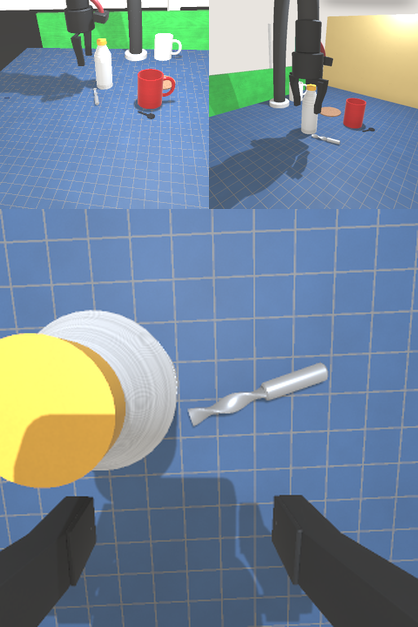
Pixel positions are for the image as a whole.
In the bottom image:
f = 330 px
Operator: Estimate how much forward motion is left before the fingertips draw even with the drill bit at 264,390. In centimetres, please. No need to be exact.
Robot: 10 centimetres
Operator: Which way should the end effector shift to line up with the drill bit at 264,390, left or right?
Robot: Right
